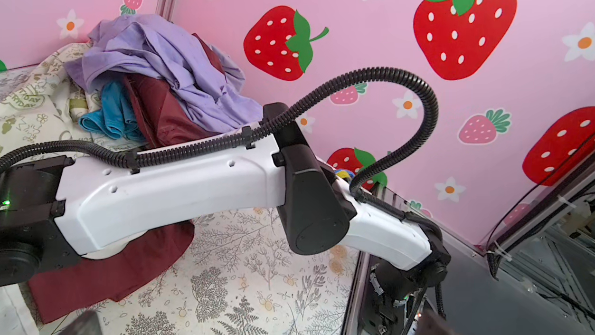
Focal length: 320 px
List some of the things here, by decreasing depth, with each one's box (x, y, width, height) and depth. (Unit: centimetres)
1. blue cloth: [78, 80, 68, 62]; 55.2 cm
2. purple cloth: [66, 14, 197, 119]; 51.3 cm

